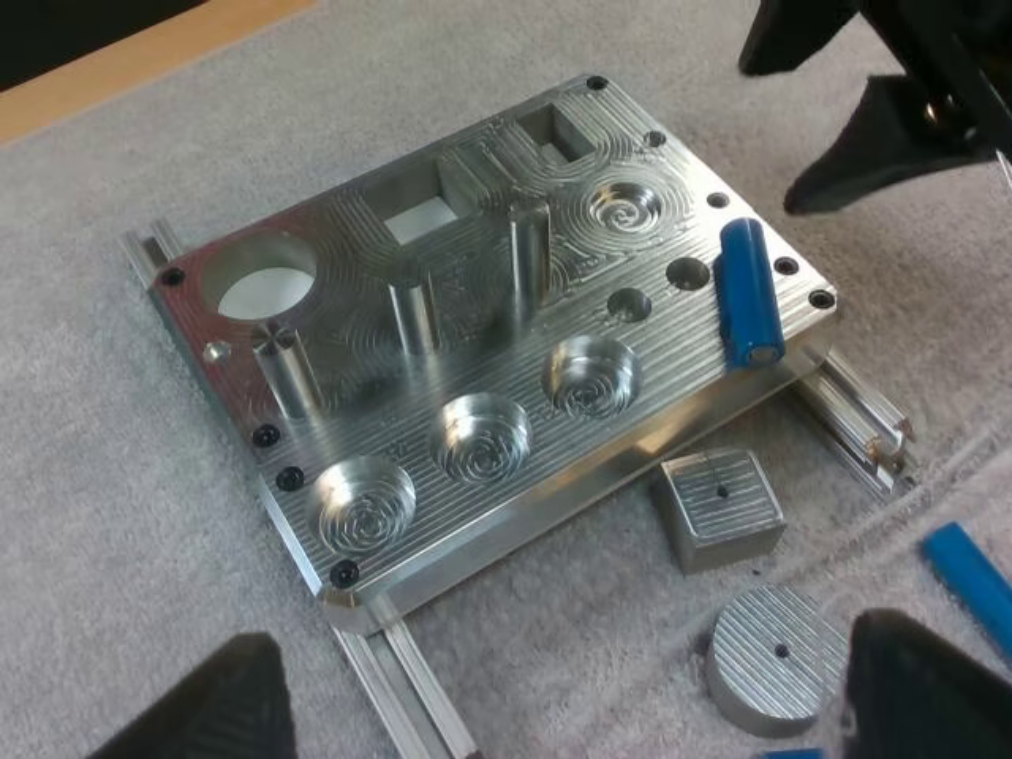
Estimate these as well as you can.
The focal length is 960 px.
the blue cylinder at (747, 296) breadth: 2 cm
the machined aluminium fixture plate at (500, 347) breadth: 24 cm
est. distance the round ribbed aluminium disc at (775, 652) to the blue cylinder at (747, 296): 14 cm
the blue cylinder at (747, 296) camera depth: 39 cm
